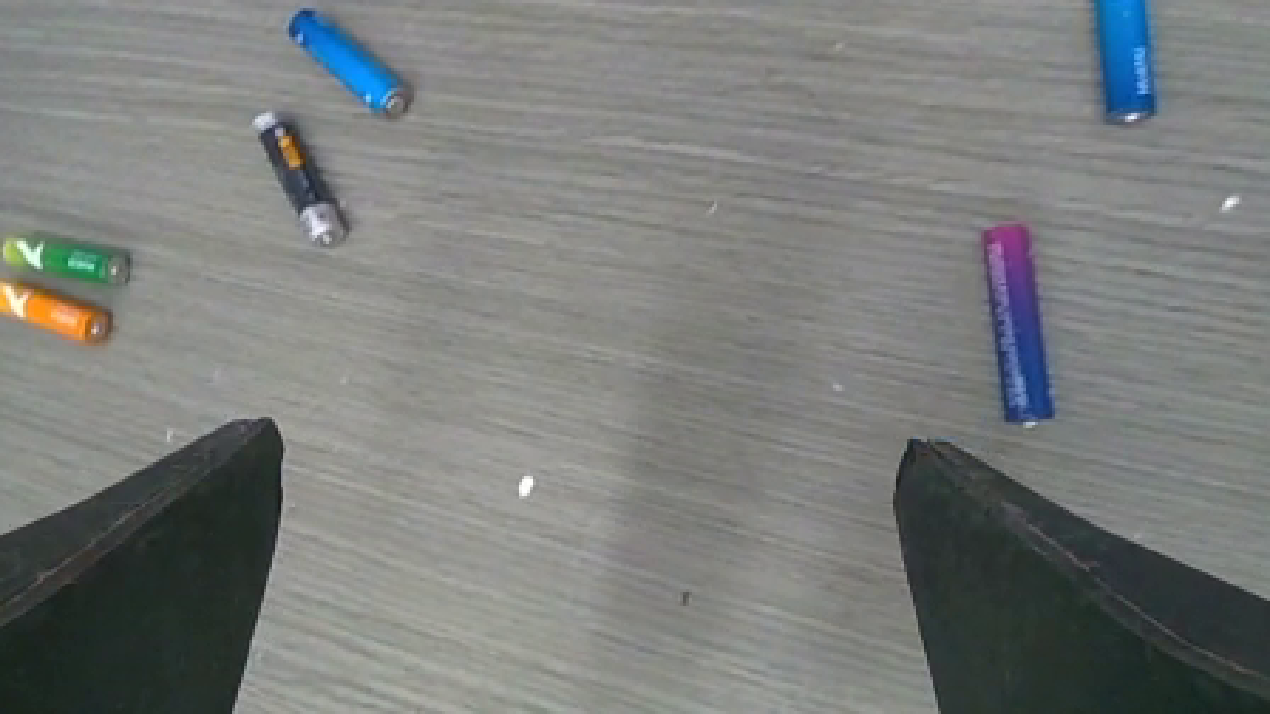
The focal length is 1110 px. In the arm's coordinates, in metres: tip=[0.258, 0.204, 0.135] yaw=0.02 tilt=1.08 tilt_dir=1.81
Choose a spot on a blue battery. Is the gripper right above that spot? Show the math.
Blue battery: pixel (1126, 55)
Spot straight below the gripper: (779, 479)
Gap right in the picture ≈ 0.079 m
Gap up in the picture ≈ 0.088 m
Picture right, in the arm's axes = (cos(yaw), sin(yaw)) = (cos(0.02), sin(0.02)) = (1.000, 0.020)
Picture up, in the arm's axes = (-sin(yaw), cos(yaw)) = (-0.020, 1.000)
Move = gap right × picture right + gap up × picture up = 0.079 × (1.000, 0.020) + 0.088 × (-0.020, 1.000) = (0.077, 0.090) m
New position = tip + move = (0.258, 0.204) + (0.077, 0.090) = (0.335, 0.294) m
Distance to move = √(0.077² + 0.090²) = 0.118 m
Lined up (within 0.02 m)? 0.118 ≥ 0.02, so no
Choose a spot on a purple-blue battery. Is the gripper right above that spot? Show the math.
Purple-blue battery: pixel (1007, 245)
Spot straight below the gripper: (779, 479)
Gap right in the picture ≈ 0.053 m
Gap up in the picture ≈ 0.049 m
Picture right, in the arm's axes = (cos(yaw), sin(yaw)) = (cos(0.02), sin(0.02)) = (1.000, 0.020)
Picture up, in the arm's axes = (-sin(yaw), cos(yaw)) = (-0.020, 1.000)
Move = gap right × picture right + gap up × picture up = 0.053 × (1.000, 0.020) + 0.049 × (-0.020, 1.000) = (0.052, 0.050) m
New position = tip + move = (0.258, 0.204) + (0.052, 0.050) = (0.310, 0.254) m
Distance to move = √(0.052² + 0.050²) = 0.072 m
Lined up (within 0.02 m)? 0.072 ≥ 0.02, so no
